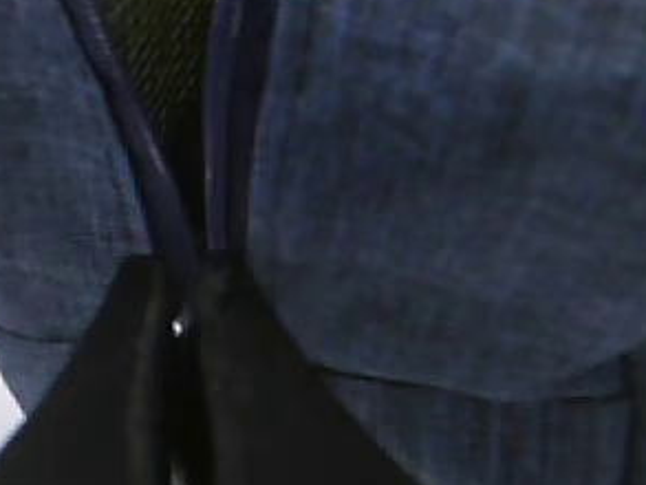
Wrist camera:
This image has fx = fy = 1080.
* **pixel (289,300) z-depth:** 12.4 cm
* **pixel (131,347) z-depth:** 9.5 cm
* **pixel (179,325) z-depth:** 10.4 cm
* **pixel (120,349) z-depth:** 9.5 cm
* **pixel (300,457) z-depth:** 8.2 cm
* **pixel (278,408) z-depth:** 8.8 cm
